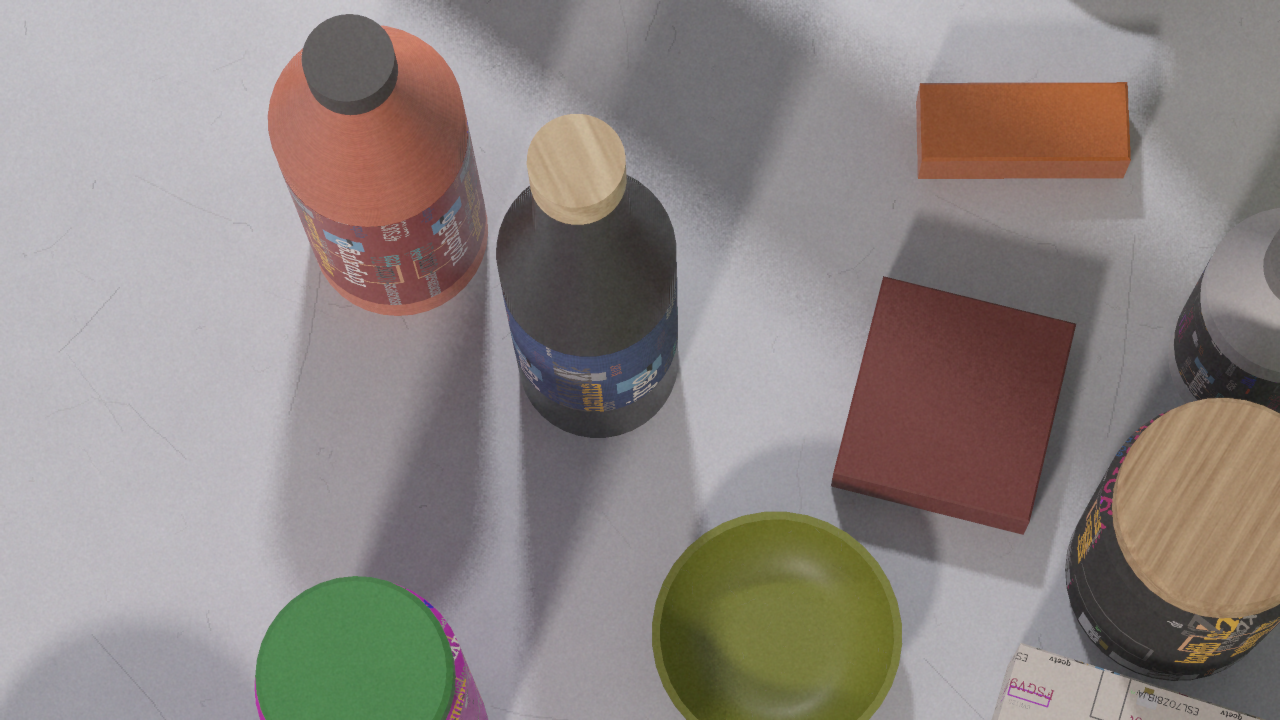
quick q: the bottle at pixel (380, 165) under 300 cm from the cam? Answer in JSON. Answer: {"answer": true}
Estimate, in the real 3D scene, the distance from the bottle at pixel (380, 165) to the jar at pixel (1183, 542). Give it in cm. Answer in JSON. Answer: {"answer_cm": 29.2}
Please tell me the depth of the jar at pixel (1183, 542) as seen from the camera. Give it in cm. Answer in JSON. Answer: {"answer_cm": 101.5}
Could you estimate how far pixel (133, 639) is from the camera? Give it in cm. Answer in JSON. Answer: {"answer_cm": 114.0}
Tell me the distance from the viewpoint to pixel (458, 99). Give it in cm. Answer in JSON. Answer: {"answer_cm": 105.3}
depth from camera for the block at pixel (1023, 130)
Give it in cm. Answer in JSON. Answer: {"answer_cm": 116.2}
How far away from the viewer does pixel (484, 225) sit? Give it in cm. Answer in JSON. Answer: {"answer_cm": 116.1}
